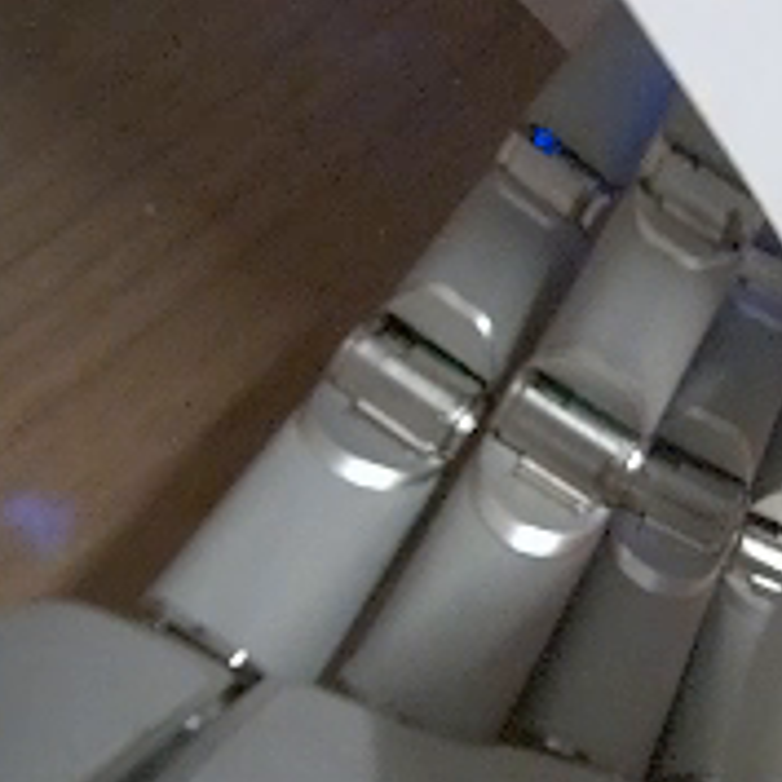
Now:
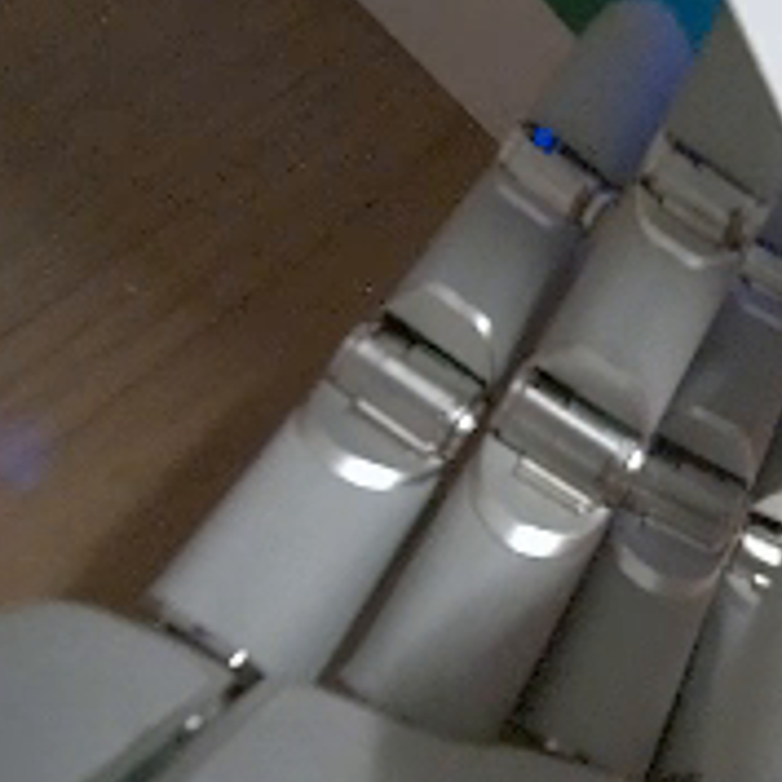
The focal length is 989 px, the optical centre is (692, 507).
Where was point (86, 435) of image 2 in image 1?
[106, 379]
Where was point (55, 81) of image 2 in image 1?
out of view
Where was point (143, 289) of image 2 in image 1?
[164, 210]
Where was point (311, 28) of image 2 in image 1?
out of view
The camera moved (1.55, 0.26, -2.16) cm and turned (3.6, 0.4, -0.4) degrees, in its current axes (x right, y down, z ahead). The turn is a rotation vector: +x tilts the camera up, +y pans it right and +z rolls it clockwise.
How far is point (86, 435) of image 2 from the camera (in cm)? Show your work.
Match in image 1: (106, 379)
Lens distortion: small, but non-square pixels can throw off triangulation
Depth by eye ≈ 18.0 cm
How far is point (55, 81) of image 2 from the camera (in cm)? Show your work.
Match in image 1: out of view, so can't triangulate
Depth by eye ≈ 16.6 cm
